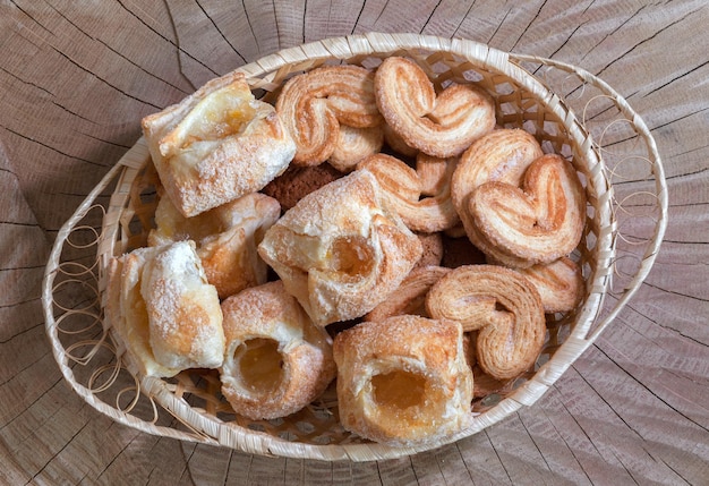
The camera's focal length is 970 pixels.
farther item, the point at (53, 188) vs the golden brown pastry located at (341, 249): The point at (53, 188)
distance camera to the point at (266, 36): 63.1 cm
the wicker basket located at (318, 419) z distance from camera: 58.0 cm
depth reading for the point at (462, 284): 54.7 cm
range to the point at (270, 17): 62.9 cm
